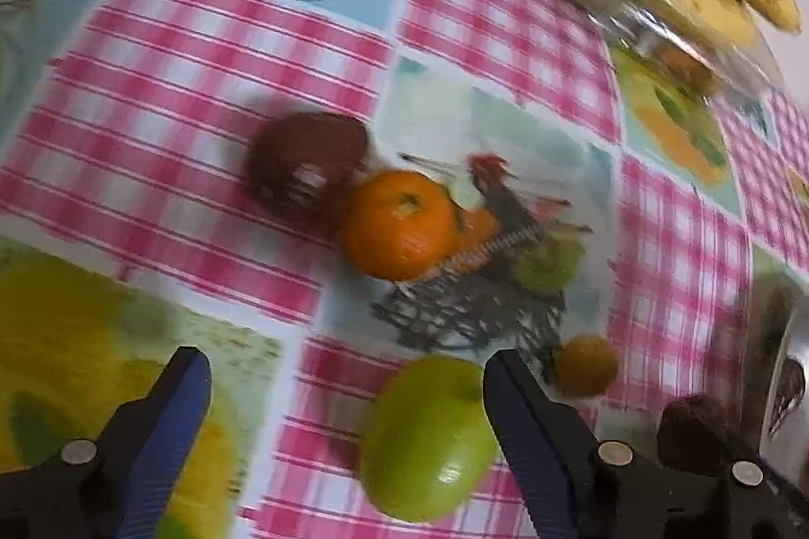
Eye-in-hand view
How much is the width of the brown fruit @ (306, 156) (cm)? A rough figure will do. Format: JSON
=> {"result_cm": 3}
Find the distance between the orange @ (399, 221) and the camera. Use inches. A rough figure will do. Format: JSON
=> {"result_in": 6}
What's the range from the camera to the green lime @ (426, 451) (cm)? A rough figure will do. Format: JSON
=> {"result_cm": 11}
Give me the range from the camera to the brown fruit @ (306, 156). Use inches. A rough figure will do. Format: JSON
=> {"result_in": 6}
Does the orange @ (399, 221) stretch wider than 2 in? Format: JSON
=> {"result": false}
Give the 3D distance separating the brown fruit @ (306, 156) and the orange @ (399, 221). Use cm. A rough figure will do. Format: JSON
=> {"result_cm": 3}
